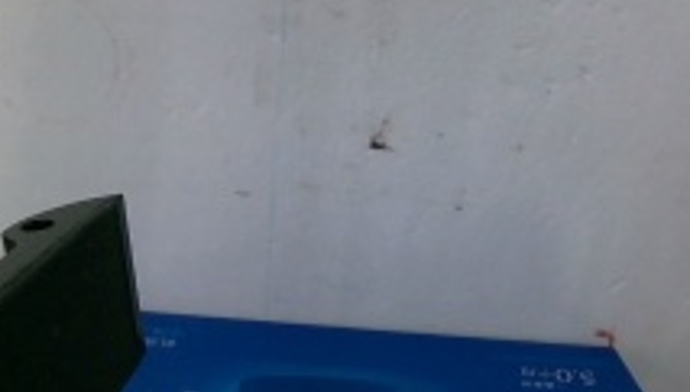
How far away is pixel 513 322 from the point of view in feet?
0.986

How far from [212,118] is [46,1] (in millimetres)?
71

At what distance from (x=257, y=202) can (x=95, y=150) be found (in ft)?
0.213

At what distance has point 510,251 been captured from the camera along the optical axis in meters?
0.291

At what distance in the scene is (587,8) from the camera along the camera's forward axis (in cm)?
26.2

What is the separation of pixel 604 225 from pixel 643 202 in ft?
0.061

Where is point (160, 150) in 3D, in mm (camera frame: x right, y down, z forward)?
(-71, -18, 282)

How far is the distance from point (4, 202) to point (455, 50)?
18.7cm

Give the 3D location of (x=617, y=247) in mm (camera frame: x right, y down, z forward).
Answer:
(116, 22, 290)

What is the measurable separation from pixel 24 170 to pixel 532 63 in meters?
0.203

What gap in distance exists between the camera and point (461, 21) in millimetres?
265

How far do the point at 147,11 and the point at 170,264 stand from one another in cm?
10.0

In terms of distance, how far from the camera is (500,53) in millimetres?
268

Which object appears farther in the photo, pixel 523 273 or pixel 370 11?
pixel 523 273

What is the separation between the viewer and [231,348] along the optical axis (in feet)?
0.915

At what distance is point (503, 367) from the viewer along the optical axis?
10.95 inches

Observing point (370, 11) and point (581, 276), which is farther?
point (581, 276)

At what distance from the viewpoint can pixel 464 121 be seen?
0.905ft

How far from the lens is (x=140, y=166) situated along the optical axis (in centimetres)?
28.5

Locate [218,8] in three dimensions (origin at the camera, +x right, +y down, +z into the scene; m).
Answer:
(-0.046, -0.069, 0.266)
